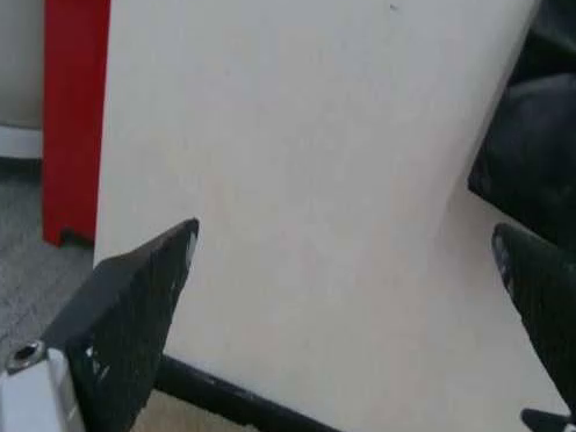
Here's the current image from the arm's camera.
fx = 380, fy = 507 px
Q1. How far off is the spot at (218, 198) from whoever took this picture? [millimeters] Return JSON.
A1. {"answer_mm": 469}

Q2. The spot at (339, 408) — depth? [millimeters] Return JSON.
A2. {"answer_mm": 559}

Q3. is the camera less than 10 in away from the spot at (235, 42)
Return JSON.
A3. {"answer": false}

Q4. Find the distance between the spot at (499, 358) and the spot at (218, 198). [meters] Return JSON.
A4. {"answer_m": 0.406}

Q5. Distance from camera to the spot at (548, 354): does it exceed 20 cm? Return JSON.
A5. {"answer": false}

